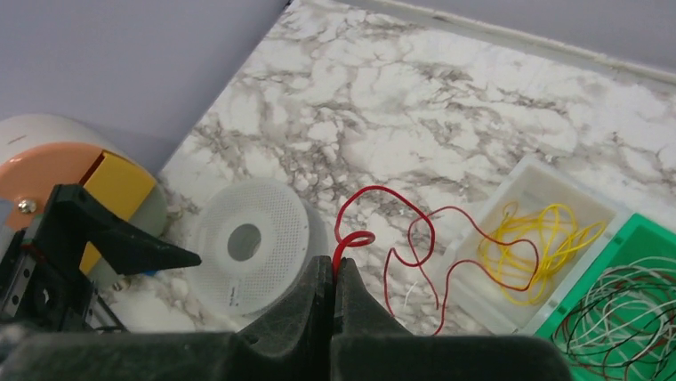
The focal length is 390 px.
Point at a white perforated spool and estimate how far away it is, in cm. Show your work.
Pixel: (250, 235)
Edge pixels: (197, 296), (297, 195)
Size in pixels = sqrt((297 - 197)**2 + (296 - 195)**2) = 142 px
True size ~ 19.5 cm
Depth = focal length * true size / size in pixels = 390 * 19.5 / 142 = 53.6 cm
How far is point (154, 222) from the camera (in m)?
0.630
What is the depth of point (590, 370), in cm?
39.7
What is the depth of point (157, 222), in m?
0.637
